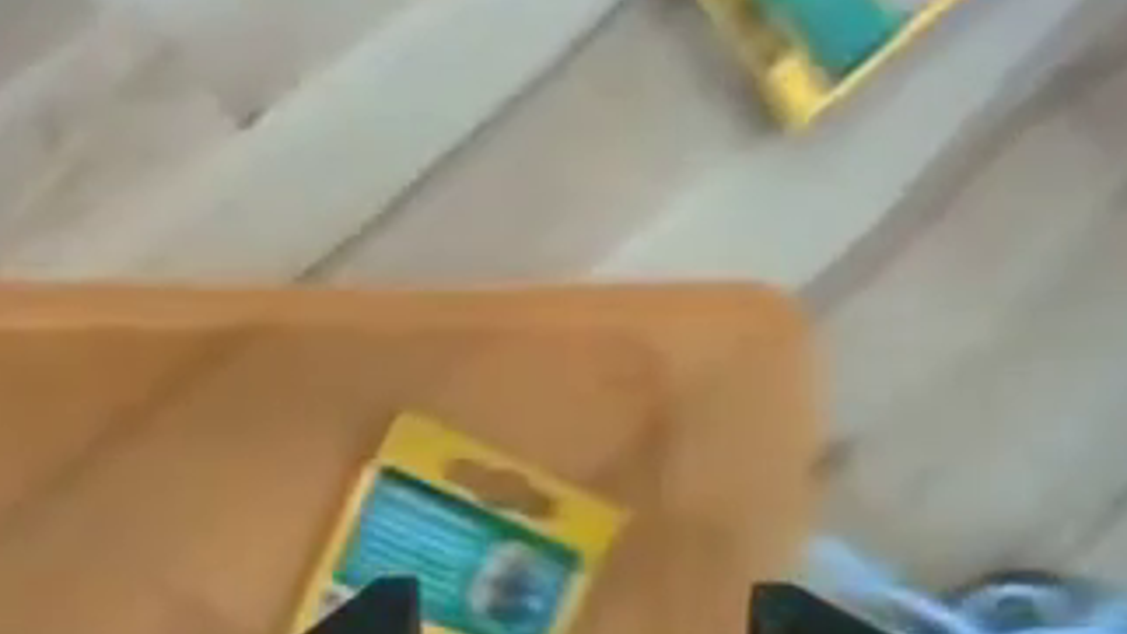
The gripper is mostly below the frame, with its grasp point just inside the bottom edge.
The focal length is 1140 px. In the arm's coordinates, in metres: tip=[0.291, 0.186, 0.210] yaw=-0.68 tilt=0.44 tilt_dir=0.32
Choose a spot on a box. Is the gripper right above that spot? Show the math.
Box: at (470, 611)
Where the gripper would land: (341, 511)
Offset right in the picture ≈ 0.035 m
Offset up in the picture ≈ -0.027 m
Picture right, in the arm's axes = (cos(yaw), sin(yaw)) = (cos(-0.68), sin(-0.68)) = (0.778, -0.629)
Picture up, in the arm's axes = (-sin(yaw), cos(yaw)) = (0.629, 0.778)
Move = offset right × picture right + offset up × picture up = 0.035 × (0.778, -0.629) + (-0.027) × (0.629, 0.778) = (0.010, -0.043) m
New position = tip + move = (0.291, 0.186) + (0.010, -0.043) = (0.301, 0.143) m
Length of the move = √(0.010² + (-0.043)²) = 0.044 m
Lined up (within 0.02 m)? 0.044 ≥ 0.02, so no
